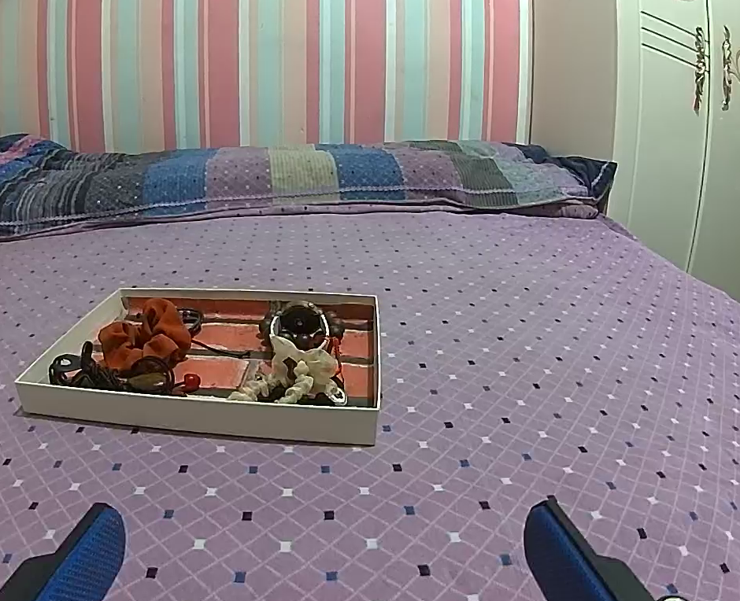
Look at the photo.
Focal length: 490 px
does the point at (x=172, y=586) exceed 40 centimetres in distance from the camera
No
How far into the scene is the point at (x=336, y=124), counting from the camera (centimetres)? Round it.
It's 175 centimetres away.
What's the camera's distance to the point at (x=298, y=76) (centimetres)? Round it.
The camera is 167 centimetres from the point at (x=298, y=76).
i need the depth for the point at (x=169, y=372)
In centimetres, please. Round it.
I'd say 43 centimetres.
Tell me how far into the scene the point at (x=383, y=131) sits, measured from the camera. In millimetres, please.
The point at (x=383, y=131) sits about 1787 millimetres away.
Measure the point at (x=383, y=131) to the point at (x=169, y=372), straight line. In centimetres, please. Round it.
About 155 centimetres, straight-line.
